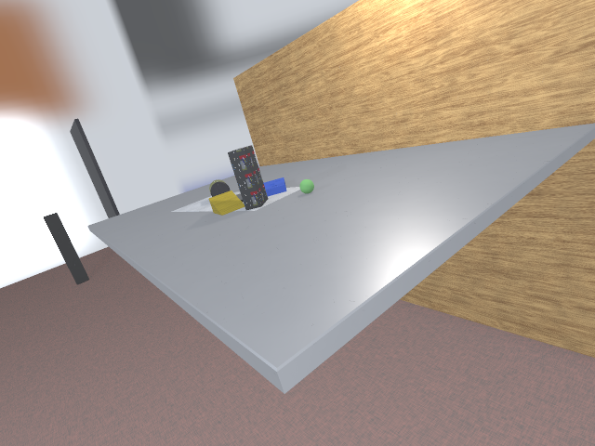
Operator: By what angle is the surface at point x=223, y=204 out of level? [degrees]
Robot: 30
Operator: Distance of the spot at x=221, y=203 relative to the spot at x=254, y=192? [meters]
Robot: 0.15
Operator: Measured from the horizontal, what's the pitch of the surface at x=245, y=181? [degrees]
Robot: 90
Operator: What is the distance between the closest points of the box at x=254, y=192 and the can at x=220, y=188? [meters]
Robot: 0.24
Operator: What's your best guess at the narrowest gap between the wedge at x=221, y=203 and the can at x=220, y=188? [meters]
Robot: 0.17
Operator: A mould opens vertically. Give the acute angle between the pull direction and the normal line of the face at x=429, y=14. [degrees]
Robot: 90
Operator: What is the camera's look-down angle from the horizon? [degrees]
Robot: 16
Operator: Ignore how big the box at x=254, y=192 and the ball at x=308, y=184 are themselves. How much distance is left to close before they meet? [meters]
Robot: 0.12
